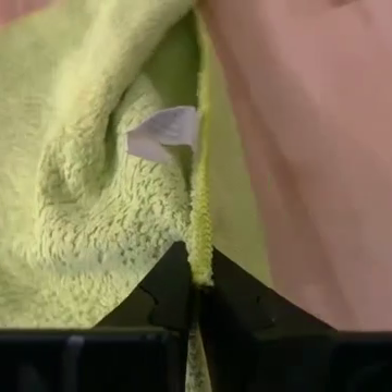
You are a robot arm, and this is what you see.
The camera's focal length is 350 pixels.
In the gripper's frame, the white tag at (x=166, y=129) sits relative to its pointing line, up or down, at 0.031 meters up.
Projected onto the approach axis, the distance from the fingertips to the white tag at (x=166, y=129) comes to 0.062 meters.
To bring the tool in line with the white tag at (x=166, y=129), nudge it left.
